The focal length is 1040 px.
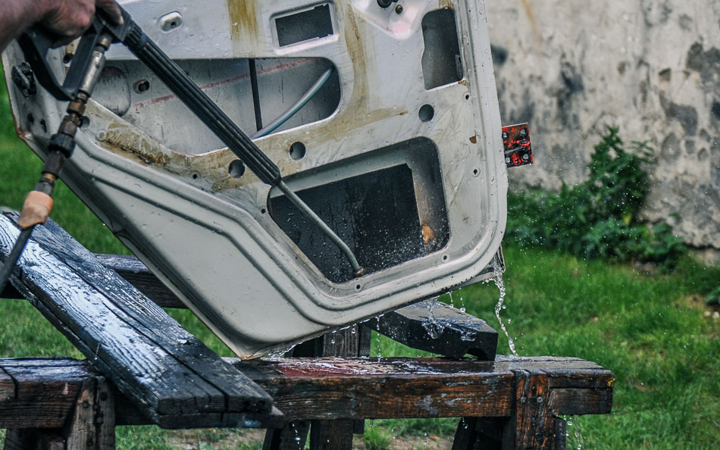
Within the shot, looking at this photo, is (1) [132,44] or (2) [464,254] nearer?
(1) [132,44]

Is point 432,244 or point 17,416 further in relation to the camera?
point 432,244

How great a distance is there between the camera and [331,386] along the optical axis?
7.16 feet

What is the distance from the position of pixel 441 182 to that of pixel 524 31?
490cm

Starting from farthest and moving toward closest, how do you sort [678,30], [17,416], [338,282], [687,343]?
[678,30], [687,343], [338,282], [17,416]

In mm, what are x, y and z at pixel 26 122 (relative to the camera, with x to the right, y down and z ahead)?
(-651, -200, 2042)

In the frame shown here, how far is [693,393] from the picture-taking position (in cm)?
448

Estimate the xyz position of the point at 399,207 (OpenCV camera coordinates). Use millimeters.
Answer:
(89, -38, 2342)

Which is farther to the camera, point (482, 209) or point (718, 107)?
point (718, 107)

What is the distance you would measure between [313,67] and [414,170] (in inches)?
12.9

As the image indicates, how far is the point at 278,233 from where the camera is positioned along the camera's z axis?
87.3 inches

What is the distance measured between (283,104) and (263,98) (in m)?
0.05

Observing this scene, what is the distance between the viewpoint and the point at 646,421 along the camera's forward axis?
4.28 meters

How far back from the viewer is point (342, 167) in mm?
2264

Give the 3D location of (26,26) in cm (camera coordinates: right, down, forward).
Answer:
(-56, -33, 175)

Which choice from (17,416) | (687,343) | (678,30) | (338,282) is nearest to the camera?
(17,416)

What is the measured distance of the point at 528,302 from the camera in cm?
553

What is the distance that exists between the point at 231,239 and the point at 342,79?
0.41 meters

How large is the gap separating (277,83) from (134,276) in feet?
3.46

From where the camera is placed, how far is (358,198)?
2.30m

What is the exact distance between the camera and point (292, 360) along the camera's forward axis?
236 centimetres

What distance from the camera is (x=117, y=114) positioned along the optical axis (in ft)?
6.77

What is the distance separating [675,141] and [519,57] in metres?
1.49
